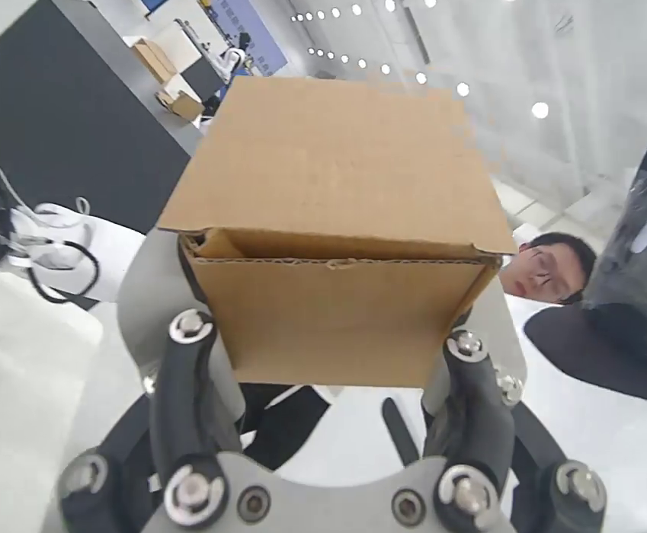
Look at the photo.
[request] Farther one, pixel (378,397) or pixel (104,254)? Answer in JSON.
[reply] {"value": "pixel (104,254)"}
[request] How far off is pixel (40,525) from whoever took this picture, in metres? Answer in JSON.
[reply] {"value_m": 0.443}
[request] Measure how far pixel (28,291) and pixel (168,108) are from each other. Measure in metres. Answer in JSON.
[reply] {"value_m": 0.835}
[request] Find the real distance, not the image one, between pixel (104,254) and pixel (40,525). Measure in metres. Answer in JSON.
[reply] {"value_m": 0.356}
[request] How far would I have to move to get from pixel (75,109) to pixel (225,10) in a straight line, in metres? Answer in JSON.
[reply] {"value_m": 7.182}
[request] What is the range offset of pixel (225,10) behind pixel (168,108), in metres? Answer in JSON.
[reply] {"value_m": 5.326}
